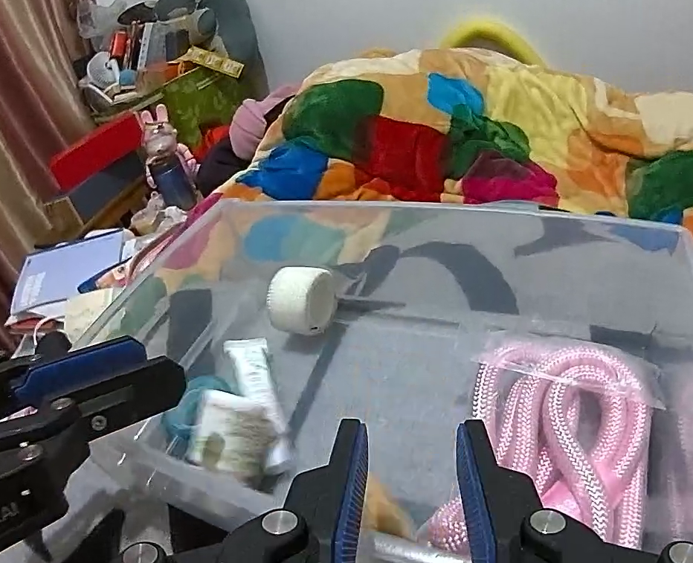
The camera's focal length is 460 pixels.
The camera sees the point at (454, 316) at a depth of 24.6 cm.
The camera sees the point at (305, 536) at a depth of 7.2 cm.
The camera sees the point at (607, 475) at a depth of 13.8 cm.
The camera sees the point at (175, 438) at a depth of 22.1 cm.
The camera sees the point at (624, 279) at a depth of 18.6 cm.
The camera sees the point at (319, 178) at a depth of 64.2 cm.
